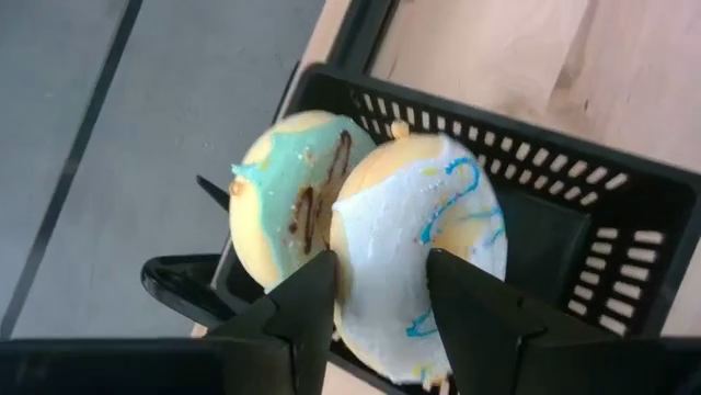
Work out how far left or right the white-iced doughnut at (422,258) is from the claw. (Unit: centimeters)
right 1 centimetre
